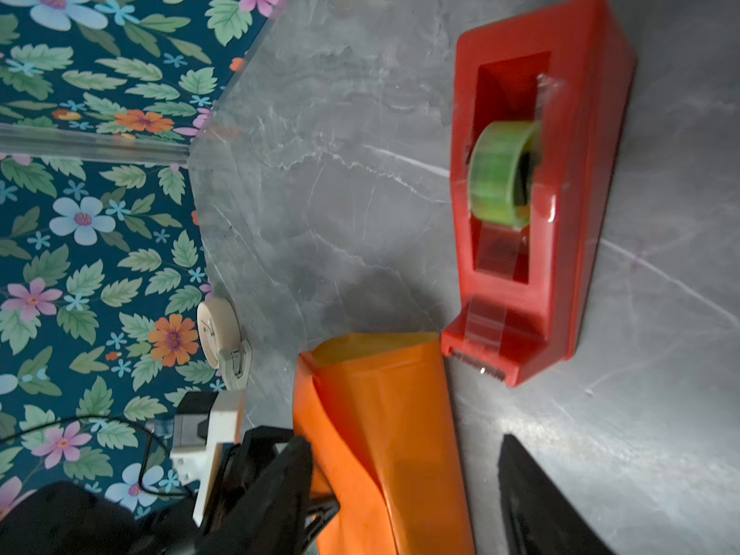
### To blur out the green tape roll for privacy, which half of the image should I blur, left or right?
right

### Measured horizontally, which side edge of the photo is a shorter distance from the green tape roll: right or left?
right

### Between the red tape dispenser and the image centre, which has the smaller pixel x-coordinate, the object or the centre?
the centre

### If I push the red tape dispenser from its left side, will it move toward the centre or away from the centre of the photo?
away from the centre

